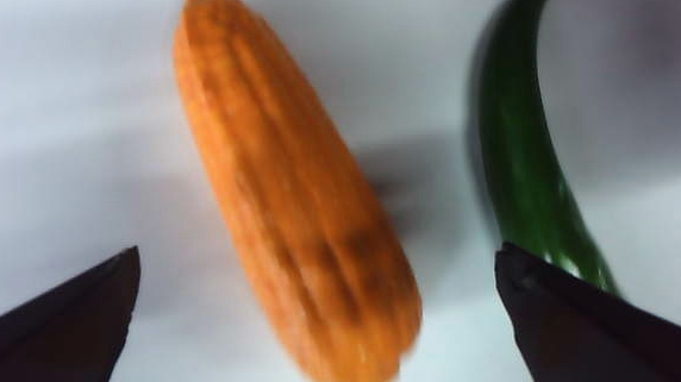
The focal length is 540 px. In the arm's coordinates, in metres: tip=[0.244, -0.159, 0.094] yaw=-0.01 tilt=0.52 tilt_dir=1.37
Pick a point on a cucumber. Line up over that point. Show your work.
Cucumber: pixel (526, 142)
Where the gripper would land: (315, 261)
Error right in the picture: about 0.079 m
Error up in the picture: about 0.040 m
Picture right, in the arm's axes = (cos(yaw), sin(yaw)) = (cos(-0.01), sin(-0.01)) = (1.000, -0.010)
Picture up, in the arm's axes = (-sin(yaw), cos(yaw)) = (0.010, 1.000)
Move = error right * picture right + error up * picture up = 0.079 * (1.000, -0.010) + 0.040 * (0.010, 1.000) = (0.079, 0.039) m
New position = tip + move = (0.244, -0.159) + (0.079, 0.039) = (0.323, -0.120) m
Distance to move = sqrt(0.079^2 + 0.039^2) = 0.088 m
Lined up before the move (within 0.02 m)? 0.088 >= 0.02, so no
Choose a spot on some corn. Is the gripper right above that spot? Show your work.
Corn: pixel (288, 189)
Where the gripper would land: (315, 261)
Error right in the picture: about -0.007 m
Error up in the picture: about 0.019 m
Picture right, in the arm's axes = (cos(yaw), sin(yaw)) = (cos(-0.01), sin(-0.01)) = (1.000, -0.010)
Picture up, in the arm's axes = (-sin(yaw), cos(yaw)) = (0.010, 1.000)
Move = error right * picture right + error up * picture up = -0.007 * (1.000, -0.010) + 0.019 * (0.010, 1.000) = (-0.007, 0.019) m
New position = tip + move = (0.244, -0.159) + (-0.007, 0.019) = (0.237, -0.140) m
Distance to move = sqrt((-0.007)^2 + 0.019^2) = 0.02025 m
Lined up (within 0.02 m)? 0.02025 >= 0.02, so no
